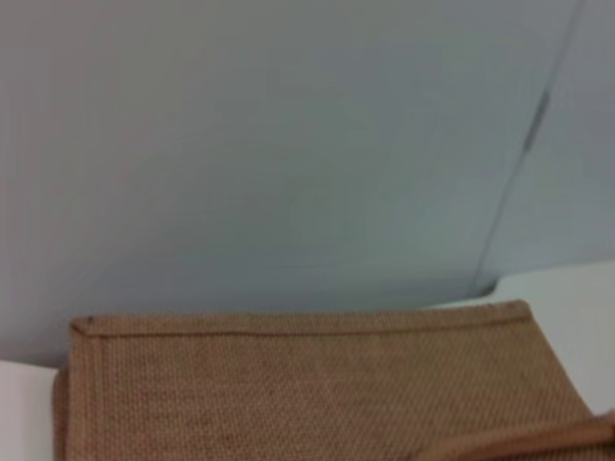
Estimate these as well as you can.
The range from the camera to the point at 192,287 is 0.343 m.
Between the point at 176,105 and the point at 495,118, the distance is 0.221 m.
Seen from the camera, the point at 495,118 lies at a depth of 0.410 m.
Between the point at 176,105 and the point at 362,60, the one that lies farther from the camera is the point at 362,60.
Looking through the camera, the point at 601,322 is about 0.462 m away.
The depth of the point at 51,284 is 0.300 m.
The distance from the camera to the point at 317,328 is 0.307 m.
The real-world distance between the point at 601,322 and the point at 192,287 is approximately 0.306 m.
